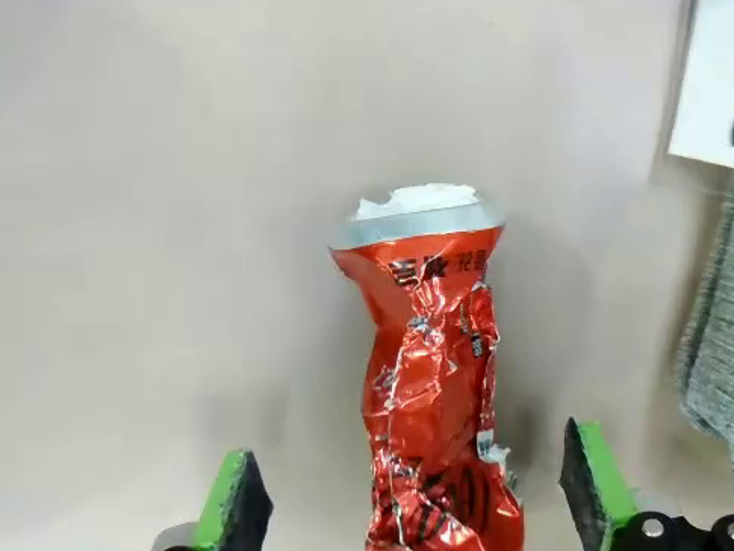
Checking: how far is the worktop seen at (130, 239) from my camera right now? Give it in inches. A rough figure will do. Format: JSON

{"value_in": 8}

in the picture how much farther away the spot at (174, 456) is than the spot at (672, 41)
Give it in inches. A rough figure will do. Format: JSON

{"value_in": 2}

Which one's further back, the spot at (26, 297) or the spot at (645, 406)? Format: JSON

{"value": "spot at (26, 297)"}

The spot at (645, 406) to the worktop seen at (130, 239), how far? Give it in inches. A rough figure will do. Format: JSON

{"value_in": 8}

